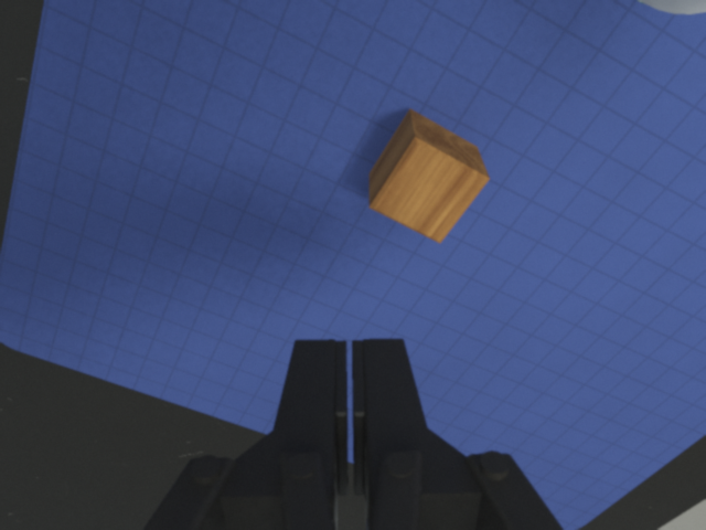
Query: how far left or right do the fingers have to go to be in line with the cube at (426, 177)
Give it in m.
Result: right by 0.026
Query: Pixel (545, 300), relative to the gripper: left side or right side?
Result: right
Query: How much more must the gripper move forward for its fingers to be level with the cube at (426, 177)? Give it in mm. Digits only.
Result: 80
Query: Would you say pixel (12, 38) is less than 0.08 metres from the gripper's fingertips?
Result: No
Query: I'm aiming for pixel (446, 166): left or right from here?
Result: right
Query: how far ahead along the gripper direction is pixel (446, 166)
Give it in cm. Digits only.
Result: 7.9
